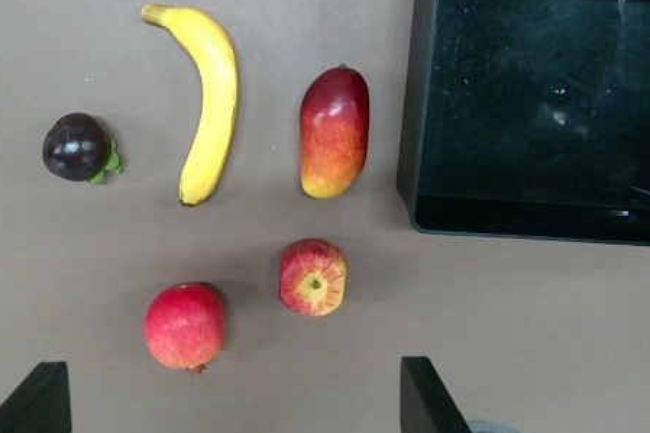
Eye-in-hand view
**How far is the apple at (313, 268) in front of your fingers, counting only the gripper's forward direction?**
34.2 centimeters

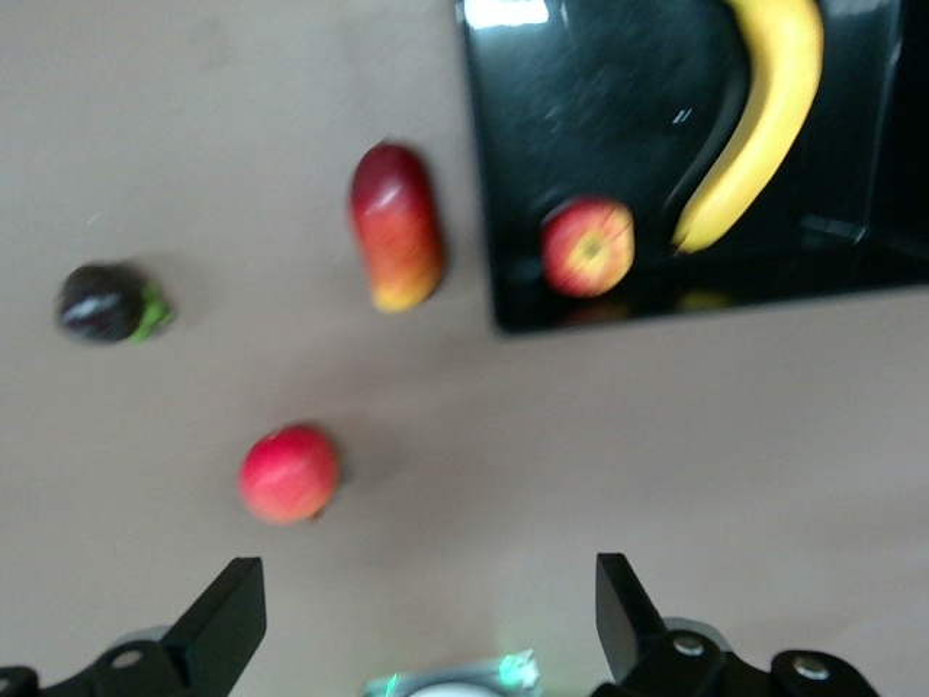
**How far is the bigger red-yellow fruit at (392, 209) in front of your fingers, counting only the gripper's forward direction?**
23.1 centimeters

